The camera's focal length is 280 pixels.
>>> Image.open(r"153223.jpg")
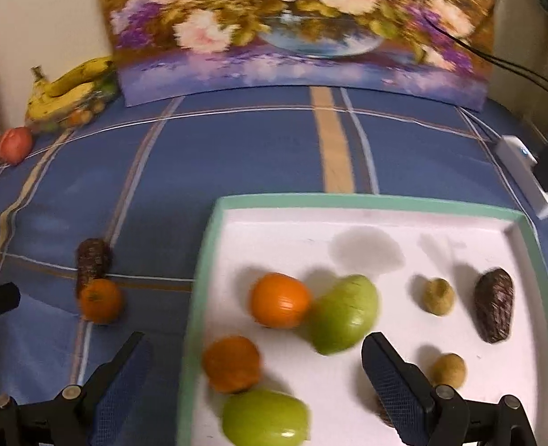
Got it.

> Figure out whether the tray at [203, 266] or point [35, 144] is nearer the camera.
tray at [203, 266]
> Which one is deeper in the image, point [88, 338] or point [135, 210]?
point [135, 210]
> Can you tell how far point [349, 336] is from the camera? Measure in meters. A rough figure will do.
0.14
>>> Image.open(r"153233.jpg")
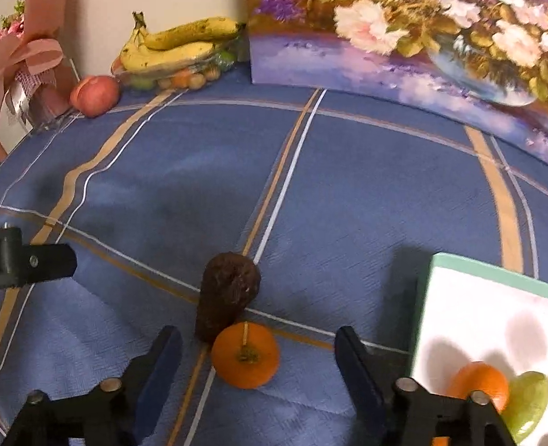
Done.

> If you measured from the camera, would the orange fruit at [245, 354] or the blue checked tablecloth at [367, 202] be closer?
orange fruit
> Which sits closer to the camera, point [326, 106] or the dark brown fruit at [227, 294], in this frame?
dark brown fruit at [227, 294]
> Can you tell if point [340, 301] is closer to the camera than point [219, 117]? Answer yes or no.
yes
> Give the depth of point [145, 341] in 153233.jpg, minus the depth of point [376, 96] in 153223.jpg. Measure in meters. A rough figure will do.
-0.19
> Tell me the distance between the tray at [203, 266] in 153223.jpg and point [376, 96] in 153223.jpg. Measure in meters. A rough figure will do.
0.33
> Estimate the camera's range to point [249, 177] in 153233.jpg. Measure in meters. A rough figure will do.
0.22
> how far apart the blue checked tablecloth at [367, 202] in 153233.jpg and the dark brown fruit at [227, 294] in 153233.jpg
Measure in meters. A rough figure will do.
0.12
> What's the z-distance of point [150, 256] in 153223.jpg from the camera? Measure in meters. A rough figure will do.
0.21
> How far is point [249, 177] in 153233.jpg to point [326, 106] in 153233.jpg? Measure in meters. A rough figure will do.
0.14
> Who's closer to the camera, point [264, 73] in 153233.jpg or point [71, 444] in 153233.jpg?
point [71, 444] in 153233.jpg
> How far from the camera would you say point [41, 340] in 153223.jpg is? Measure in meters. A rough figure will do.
0.16
